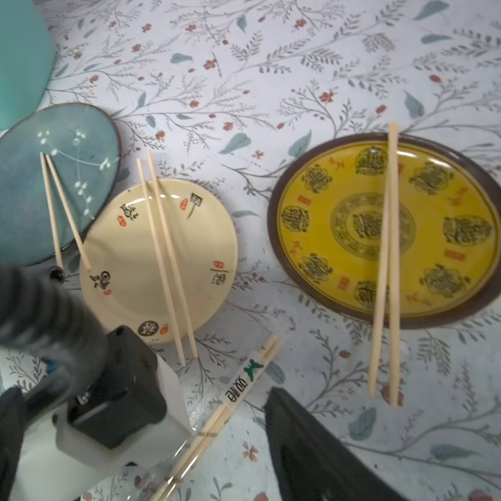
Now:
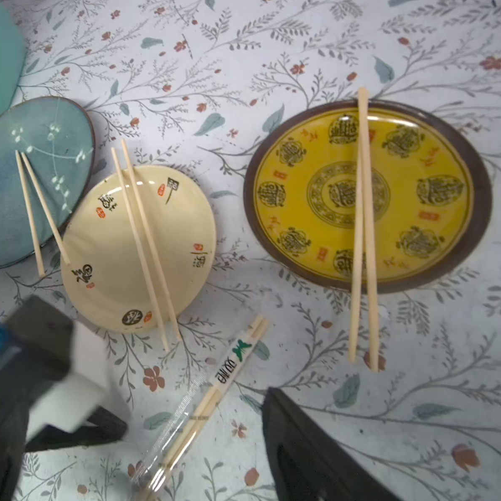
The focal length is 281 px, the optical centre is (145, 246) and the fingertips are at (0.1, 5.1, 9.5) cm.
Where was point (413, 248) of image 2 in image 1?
[437, 285]
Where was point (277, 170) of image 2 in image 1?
[301, 195]
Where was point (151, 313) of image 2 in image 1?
[167, 326]
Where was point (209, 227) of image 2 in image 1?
[231, 245]
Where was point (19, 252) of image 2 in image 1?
[39, 252]
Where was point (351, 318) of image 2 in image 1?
[371, 351]
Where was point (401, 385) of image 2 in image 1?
[419, 423]
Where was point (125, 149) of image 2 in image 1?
[150, 160]
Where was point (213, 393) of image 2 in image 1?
[222, 410]
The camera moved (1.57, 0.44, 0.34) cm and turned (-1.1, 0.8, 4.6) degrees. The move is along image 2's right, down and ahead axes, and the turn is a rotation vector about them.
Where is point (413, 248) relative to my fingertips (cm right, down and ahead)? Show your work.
In image 1: (437, 285)
Lens distortion: small
Corrected for the turn = (437, 285) rotated by (1.1, -0.8, -4.6) degrees = (430, 256)
Shift in x = 430 - 413 = 17 px
Pixels from centre = 430 - 145 = 285 px
Depth = (focal length × move right - pixels from centre × move ahead) / shift = (281 × 1.57 - 285 × 0.34) / 17 = (441.17 - 96.9) / 17 = 344.27 / 17 = 20.3 cm
Right of the camera = (x - centre x) × depth / focal length = (413 - 145) × 20.3 / 281 = 19.4 cm
Down from the camera = (y - centre y) × depth / focal length = (248 - 246) × 20.3 / 281 = 0.1 cm
From the fingertips = (right, down, depth) - fingertips = (19.4, 0.1, 20.3) - (0.1, 5.1, 9.5) = (19.3, -5.0, 10.8) cm
If I closed now, would that point be between the fingertips? no
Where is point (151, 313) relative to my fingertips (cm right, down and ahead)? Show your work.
In image 1: (167, 326)
Lens distortion: small
Corrected for the turn = (167, 326) rotated by (1.1, -0.8, -4.6) degrees = (169, 318)
Shift in x = 169 - 151 = 18 px
Pixels from centre = 169 - 145 = 24 px
Depth = (focal length × move right - pixels from centre × move ahead) / shift = (281 × 1.57 - 24 × 0.34) / 18 = (441.17 - 8.16) / 18 = 433.01 / 18 = 24.1 cm
Right of the camera ≈ 0.4 cm
Down from the camera ≈ 5.4 cm
From the fingertips = (right, down, depth) - fingertips = (0.4, 5.4, 24.1) - (0.1, 5.1, 9.5) = (0.3, 0.3, 14.6) cm
If I closed now, would that point be between the fingertips? no
